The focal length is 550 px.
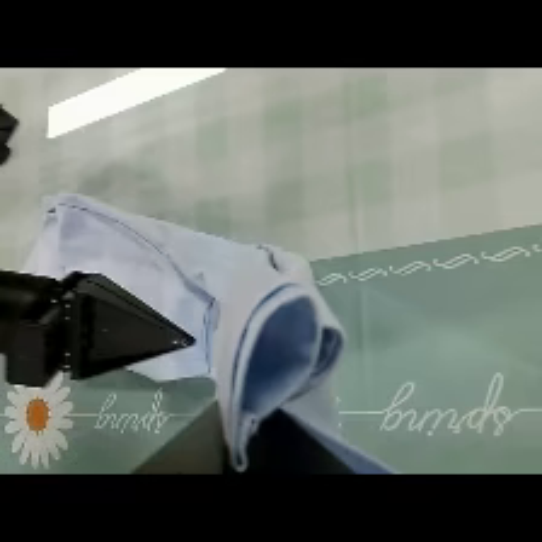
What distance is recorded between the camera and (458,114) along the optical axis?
0.437 meters

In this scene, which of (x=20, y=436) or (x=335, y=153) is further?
(x=20, y=436)

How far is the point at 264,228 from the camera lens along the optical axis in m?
0.518

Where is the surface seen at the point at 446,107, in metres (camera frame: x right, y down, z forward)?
(0.168, -0.154, 0.442)

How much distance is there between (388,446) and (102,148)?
44.3 centimetres

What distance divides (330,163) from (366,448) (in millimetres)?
246

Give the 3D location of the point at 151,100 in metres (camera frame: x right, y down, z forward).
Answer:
(-0.092, -0.220, 0.606)

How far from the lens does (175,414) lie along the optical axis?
0.551 metres

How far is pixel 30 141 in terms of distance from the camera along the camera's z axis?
70.3 cm

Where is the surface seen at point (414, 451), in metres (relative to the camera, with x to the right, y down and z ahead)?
(0.139, 0.116, 0.430)

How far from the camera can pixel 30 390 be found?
66.3 cm

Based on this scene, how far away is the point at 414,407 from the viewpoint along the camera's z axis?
0.433 meters

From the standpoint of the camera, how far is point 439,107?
0.445 m

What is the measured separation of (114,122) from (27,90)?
0.171 m

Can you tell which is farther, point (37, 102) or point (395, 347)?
point (37, 102)

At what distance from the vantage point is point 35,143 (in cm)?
69.7

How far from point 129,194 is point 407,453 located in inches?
15.20

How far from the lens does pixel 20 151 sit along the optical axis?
711 mm

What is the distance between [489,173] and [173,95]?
1.090 feet

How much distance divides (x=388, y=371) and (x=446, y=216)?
0.428ft

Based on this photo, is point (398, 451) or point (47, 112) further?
point (47, 112)
